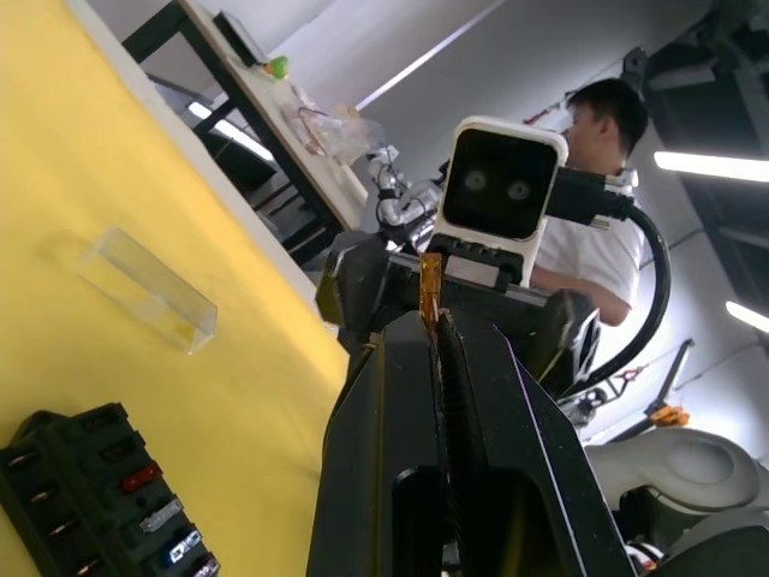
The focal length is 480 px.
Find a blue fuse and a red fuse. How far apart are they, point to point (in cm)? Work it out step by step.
Blue fuse: at (185, 546), depth ≈ 18.8 cm
Red fuse: at (142, 477), depth ≈ 19.0 cm
Offset in the image plane ≈ 3.2 cm
Depth offset = 19.0 - 18.8 = 0.2 cm
Distance = √(offset in the image plane² + depth offset²) = √(3.2² + 0.2²) = 3.2 cm
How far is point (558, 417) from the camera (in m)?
0.067
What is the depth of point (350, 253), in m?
0.161
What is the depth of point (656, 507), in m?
0.313
